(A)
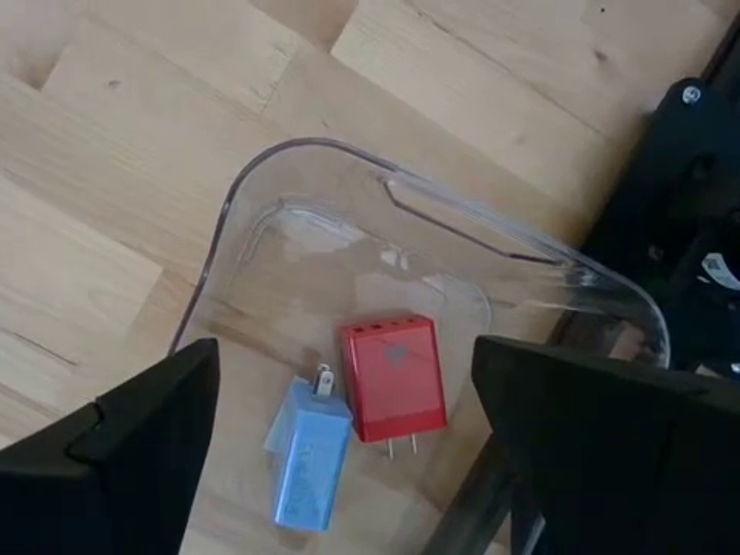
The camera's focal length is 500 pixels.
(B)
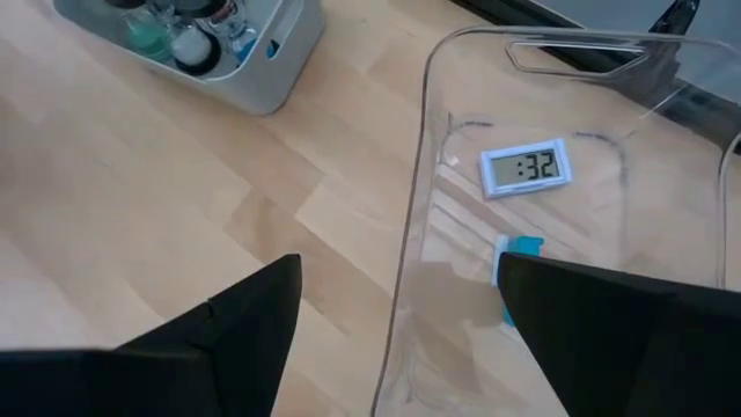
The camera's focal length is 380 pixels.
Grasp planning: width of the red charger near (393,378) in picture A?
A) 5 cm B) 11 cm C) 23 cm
A
